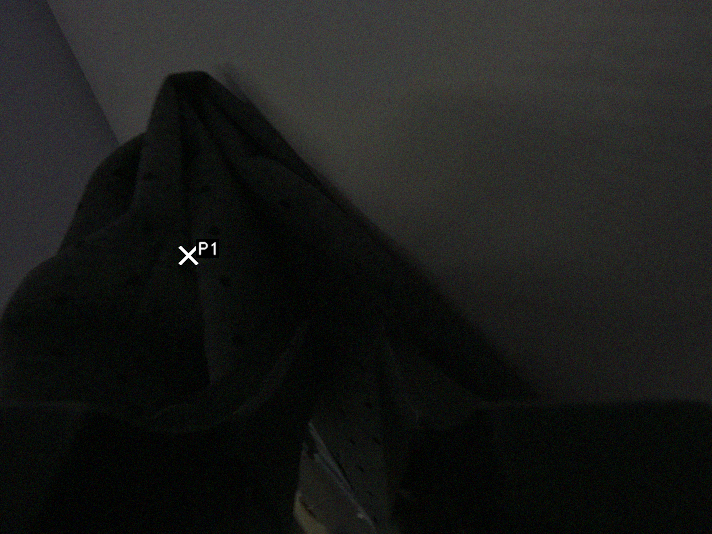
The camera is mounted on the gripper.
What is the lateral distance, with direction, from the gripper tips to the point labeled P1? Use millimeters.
Left by 57 mm.
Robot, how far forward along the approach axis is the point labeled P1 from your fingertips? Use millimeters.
Roughly 30 mm.
